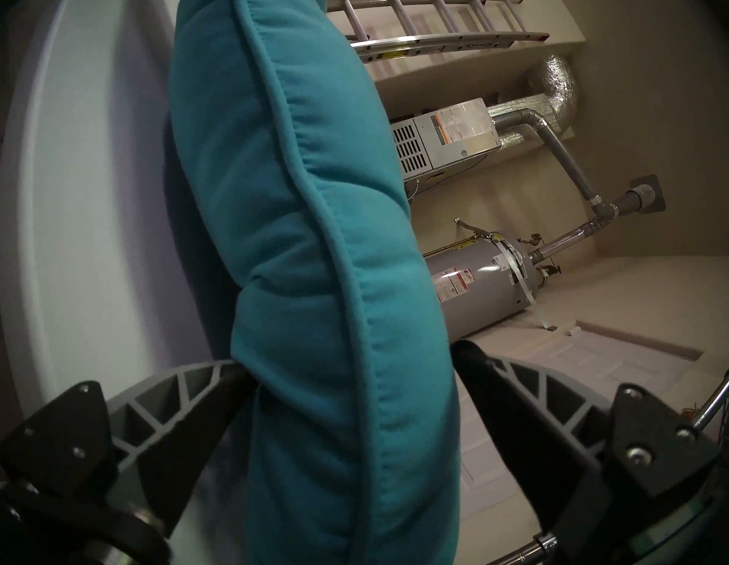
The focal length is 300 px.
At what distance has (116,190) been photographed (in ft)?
0.340

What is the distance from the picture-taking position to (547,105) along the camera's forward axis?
195.7cm

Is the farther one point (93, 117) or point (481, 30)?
point (481, 30)

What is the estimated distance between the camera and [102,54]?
101mm

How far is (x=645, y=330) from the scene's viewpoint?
126.7 centimetres

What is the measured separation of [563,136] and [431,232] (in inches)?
59.01

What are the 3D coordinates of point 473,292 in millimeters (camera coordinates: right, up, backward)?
(721, -67, -1939)

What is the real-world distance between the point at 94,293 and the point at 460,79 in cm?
250.0

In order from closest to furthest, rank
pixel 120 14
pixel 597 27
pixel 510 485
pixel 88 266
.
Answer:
1. pixel 88 266
2. pixel 120 14
3. pixel 510 485
4. pixel 597 27

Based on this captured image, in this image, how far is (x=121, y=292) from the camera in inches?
3.71

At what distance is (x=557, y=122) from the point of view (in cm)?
201.3

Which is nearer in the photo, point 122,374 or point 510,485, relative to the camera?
point 122,374

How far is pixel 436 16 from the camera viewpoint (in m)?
1.562

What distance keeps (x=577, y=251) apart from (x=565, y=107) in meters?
1.270

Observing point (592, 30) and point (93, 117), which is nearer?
point (93, 117)

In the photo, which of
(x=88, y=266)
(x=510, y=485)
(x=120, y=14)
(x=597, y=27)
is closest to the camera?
(x=88, y=266)

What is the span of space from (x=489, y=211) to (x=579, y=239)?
2.465 feet

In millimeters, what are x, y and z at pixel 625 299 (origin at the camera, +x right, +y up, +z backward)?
(1647, -121, -1657)

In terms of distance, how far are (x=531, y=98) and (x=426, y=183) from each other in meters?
1.042

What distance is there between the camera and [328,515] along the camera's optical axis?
0.089 metres

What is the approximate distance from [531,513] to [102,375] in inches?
41.31

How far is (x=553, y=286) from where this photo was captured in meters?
2.378

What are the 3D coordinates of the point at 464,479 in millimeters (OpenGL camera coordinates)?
(357, -703, -989)
